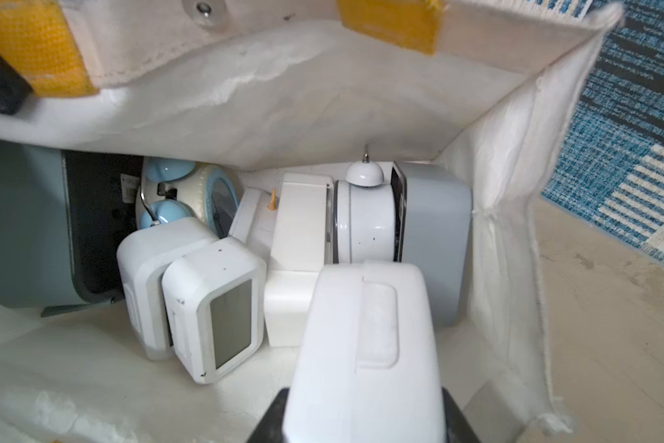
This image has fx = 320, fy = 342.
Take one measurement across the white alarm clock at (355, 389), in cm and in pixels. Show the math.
Real span ≈ 4.3 cm
Edges: (290, 389), (440, 389)
Span in the image = 440 − 290 = 150 px
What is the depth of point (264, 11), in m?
0.12
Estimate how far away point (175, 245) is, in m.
0.19
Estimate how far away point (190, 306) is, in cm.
16.6
